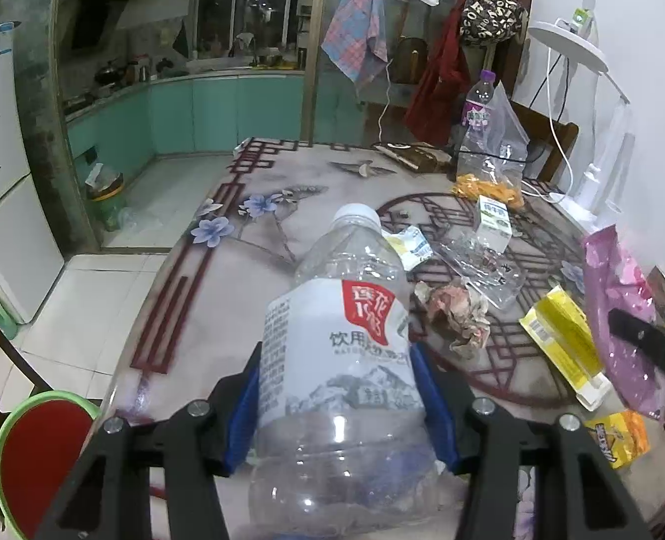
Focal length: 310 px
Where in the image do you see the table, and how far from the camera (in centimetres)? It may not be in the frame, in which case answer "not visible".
185,307, 28.7 cm
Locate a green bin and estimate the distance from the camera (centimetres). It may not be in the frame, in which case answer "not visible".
106,197, 140.8 cm
